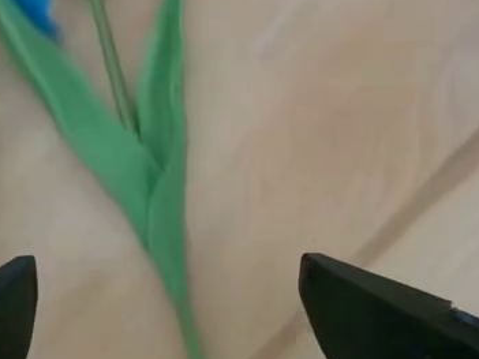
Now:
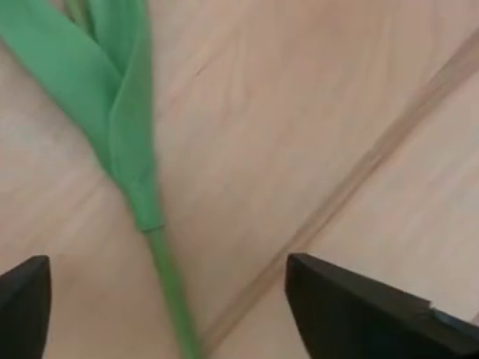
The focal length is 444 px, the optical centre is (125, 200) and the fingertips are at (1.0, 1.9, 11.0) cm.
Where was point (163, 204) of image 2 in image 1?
[191, 279]
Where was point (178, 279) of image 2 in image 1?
[202, 341]
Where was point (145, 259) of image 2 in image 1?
[173, 325]
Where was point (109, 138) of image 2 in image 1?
[149, 224]
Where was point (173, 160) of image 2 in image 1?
[200, 243]
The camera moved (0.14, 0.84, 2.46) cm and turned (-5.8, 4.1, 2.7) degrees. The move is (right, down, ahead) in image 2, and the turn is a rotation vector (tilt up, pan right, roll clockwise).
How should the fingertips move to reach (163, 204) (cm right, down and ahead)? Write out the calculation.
In image 1: (191, 279)
Lens distortion: small
With the camera's turn undone = (191, 279) rotated by (5.8, -4.1, -2.7) degrees = (161, 230)
Shift in y = 230 - 204 = 26 px
Pixels from centre = 230 - 200 = 30 px
Depth = (focal length × move down - pixels from centre × move ahead) / shift = (444 × 0.84 - 30 × 2.46) / 26 = (372.96 - 73.8) / 26 = 299.16 / 26 = 11.5 cm
Right of the camera = (x - centre x) × depth / focal length = (163 - 125) × 11.5 / 444 = 1.0 cm
Down from the camera = (y - centre y) × depth / focal length = (204 - 200) × 11.5 / 444 = 0.1 cm
Offset = (right, down, depth) - fingertips = (1.0, 0.1, 11.5) - (1.0, 1.9, 11.0) = (0.0, -1.8, 0.5) cm
Is that point where the fingertips would close? maybe
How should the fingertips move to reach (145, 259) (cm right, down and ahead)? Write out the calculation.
In image 1: (173, 325)
Lens distortion: small
With the camera's turn undone = (173, 325) rotated by (5.8, -4.1, -2.7) degrees = (145, 276)
Shift in y = 276 - 259 = 17 px
Pixels from centre = 276 - 200 = 76 px
Depth = (focal length × move down - pixels from centre × move ahead) / shift = (444 × 0.84 - 76 × 2.46) / 17 = (372.96 - 186.96) / 17 = 186 / 17 = 10.9 cm
Right of the camera = (x - centre x) × depth / focal length = (145 - 125) × 10.9 / 444 = 0.5 cm
Down from the camera = (y - centre y) × depth / focal length = (259 - 200) × 10.9 / 444 = 1.4 cm
Offset = (right, down, depth) - fingertips = (0.5, 1.4, 10.9) - (1.0, 1.9, 11.0) = (-0.5, -0.5, -0.1) cm
Is that point where the fingertips would close? yes
